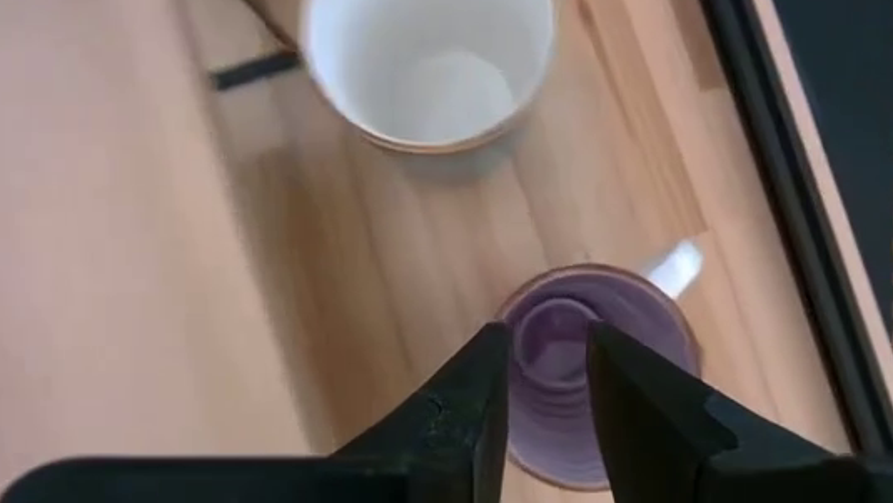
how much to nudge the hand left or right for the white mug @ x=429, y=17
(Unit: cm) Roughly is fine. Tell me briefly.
4cm to the left or so.
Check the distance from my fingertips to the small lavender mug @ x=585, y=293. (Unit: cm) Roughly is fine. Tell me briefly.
11cm, roughly.
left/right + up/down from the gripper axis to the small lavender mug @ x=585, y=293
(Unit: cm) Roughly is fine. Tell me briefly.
Go 2cm to the right and 4cm down.
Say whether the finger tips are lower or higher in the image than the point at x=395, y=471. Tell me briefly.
In the image, the finger tips appear higher than the point at x=395, y=471.
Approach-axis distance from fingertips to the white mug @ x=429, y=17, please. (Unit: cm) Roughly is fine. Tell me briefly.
Around 12cm forward.
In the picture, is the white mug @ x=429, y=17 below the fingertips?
No.
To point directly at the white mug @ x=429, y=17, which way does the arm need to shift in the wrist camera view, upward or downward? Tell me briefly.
Up from the camera's view.
